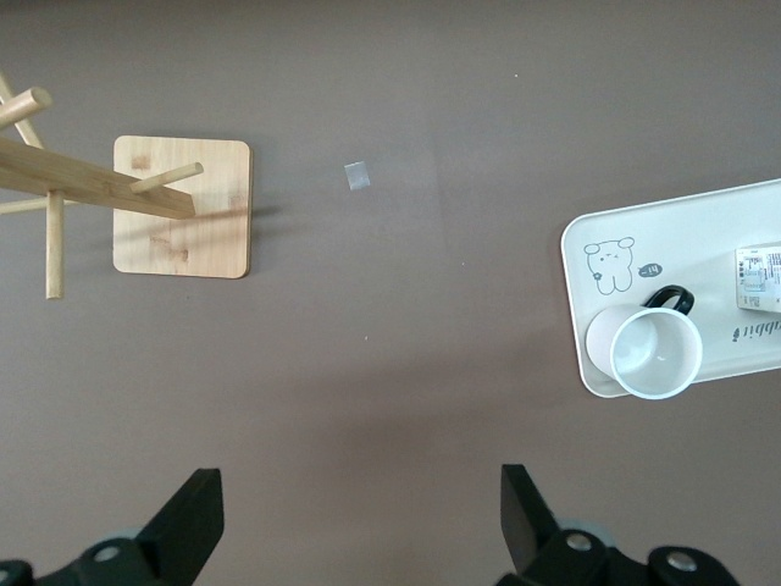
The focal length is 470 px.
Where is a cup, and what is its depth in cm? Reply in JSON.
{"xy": [655, 352], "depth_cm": 56.9}
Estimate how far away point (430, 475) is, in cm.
58.3
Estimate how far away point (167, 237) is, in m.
0.555
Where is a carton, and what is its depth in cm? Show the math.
Location: (759, 277)
Opposite edges: (757, 245), (757, 310)
Size in pixels = 310 - 245 = 65 px
Physical size ~ 7.3 cm
Depth = focal length * physical size / size in pixels = 470 * 7.3 / 65 = 52.8 cm
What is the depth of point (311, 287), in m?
0.568
